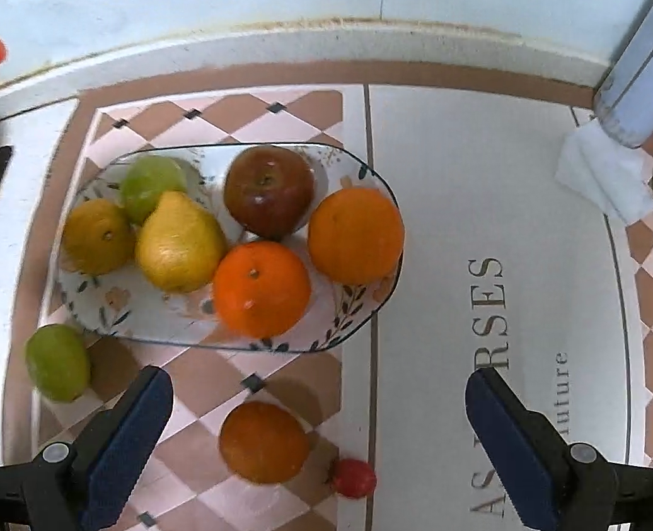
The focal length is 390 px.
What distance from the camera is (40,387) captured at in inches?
8.78

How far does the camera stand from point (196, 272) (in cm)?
23.8

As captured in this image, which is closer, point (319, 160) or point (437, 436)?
point (437, 436)

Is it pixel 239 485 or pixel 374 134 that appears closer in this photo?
pixel 239 485

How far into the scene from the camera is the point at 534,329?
0.879 ft

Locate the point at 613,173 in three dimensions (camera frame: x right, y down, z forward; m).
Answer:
(0.280, -0.089, 0.297)

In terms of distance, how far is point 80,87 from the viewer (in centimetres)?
35.8

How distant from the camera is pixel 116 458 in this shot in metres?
0.073

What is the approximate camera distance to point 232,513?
0.234 meters

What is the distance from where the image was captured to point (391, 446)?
0.248 metres

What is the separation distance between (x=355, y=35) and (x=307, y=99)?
0.080m

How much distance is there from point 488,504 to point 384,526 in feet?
0.256

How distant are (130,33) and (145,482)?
16.31 inches

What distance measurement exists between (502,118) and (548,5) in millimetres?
131

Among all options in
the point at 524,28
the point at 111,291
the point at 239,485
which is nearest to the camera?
the point at 239,485

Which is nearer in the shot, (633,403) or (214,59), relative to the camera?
(633,403)

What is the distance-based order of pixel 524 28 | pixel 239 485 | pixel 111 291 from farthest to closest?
pixel 524 28 → pixel 111 291 → pixel 239 485

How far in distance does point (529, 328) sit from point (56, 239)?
1.376ft

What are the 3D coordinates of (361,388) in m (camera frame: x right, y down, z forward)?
(0.024, 0.085, 0.261)

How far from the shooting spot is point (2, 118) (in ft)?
1.228

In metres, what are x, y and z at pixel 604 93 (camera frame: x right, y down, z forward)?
(0.297, -0.182, 0.307)

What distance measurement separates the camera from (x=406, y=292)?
0.281 meters

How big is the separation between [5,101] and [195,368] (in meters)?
0.439
